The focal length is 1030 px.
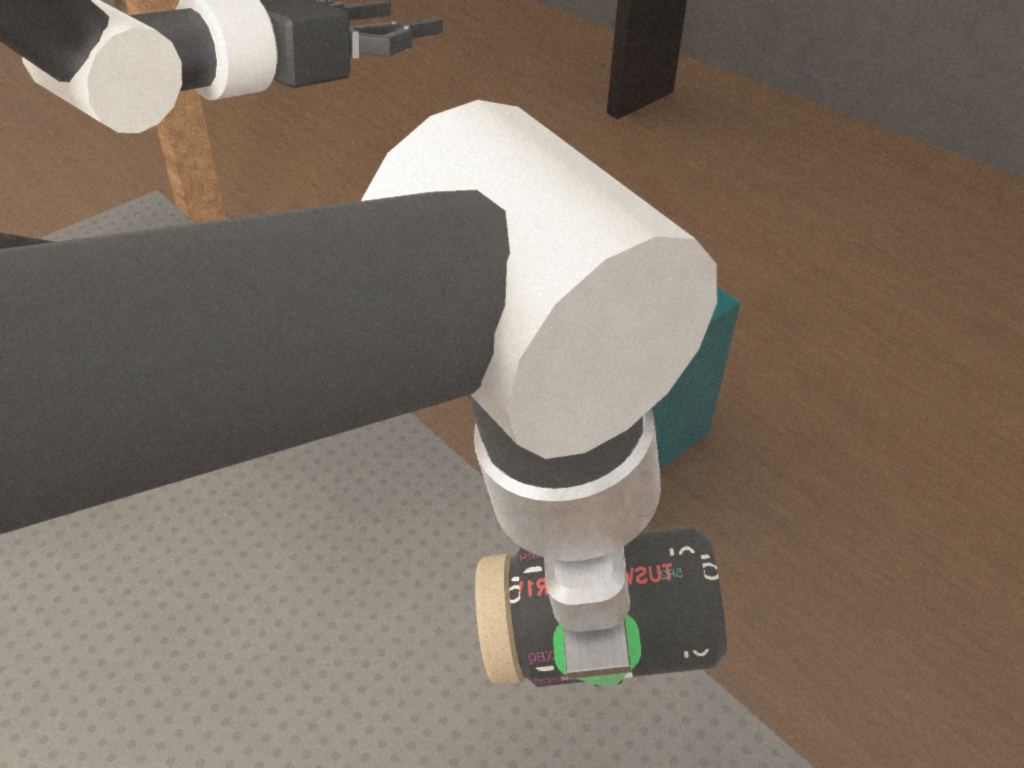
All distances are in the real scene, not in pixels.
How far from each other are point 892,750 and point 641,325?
4.024ft

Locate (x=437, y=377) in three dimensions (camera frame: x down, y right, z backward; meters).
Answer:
(-0.002, -0.019, -0.266)

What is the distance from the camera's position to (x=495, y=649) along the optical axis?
0.440 m

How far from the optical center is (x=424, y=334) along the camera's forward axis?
10.05 inches

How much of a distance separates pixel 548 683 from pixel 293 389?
10.23 inches

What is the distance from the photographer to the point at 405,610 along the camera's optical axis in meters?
0.645

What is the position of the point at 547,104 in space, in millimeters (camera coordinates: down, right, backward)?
(-663, 84, -2441)

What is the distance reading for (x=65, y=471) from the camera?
0.205 m

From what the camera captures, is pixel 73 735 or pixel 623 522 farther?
pixel 73 735

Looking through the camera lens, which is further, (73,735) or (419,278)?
(73,735)

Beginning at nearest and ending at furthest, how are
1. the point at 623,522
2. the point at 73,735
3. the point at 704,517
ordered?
the point at 623,522, the point at 73,735, the point at 704,517

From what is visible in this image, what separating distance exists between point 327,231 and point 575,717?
426mm

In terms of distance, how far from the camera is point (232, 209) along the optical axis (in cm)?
211.3

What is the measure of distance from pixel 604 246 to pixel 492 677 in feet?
0.812

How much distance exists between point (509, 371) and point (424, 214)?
0.153 feet

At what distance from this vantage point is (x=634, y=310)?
28.4 cm

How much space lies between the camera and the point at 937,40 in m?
2.218

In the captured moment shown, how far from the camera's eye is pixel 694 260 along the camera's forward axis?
286mm

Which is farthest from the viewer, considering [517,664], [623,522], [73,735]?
[73,735]

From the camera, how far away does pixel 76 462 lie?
0.674 ft

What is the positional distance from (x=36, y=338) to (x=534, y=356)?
0.395ft

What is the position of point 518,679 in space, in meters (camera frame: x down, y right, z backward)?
(0.130, 0.003, -0.451)
